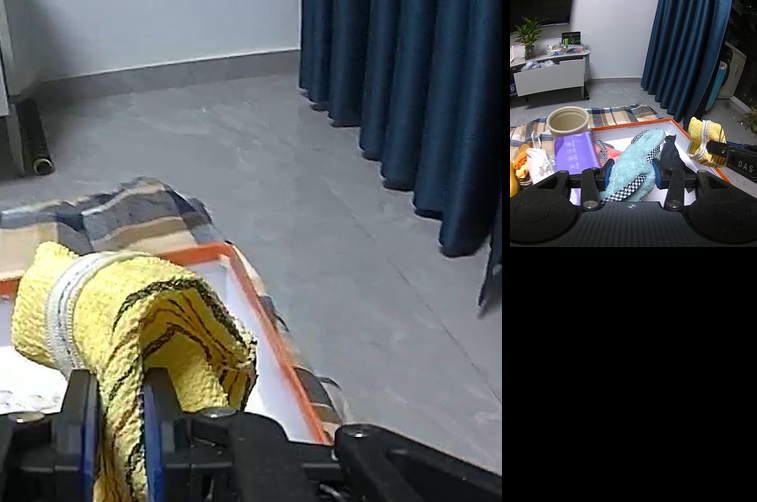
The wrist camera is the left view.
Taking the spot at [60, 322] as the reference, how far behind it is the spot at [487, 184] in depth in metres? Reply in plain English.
Measured from the camera, the spot at [487, 184] sits behind the spot at [60, 322] by 0.94 metres.
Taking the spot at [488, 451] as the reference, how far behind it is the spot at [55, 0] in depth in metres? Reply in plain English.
Measured from the camera, the spot at [55, 0] sits behind the spot at [488, 451] by 0.76 metres.
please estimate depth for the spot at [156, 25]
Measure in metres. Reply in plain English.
The depth of the spot at [156, 25] is 1.71 metres.
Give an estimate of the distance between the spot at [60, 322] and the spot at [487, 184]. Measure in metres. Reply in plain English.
A straight line from the spot at [60, 322] to the spot at [487, 184] would be 1.05 metres long.
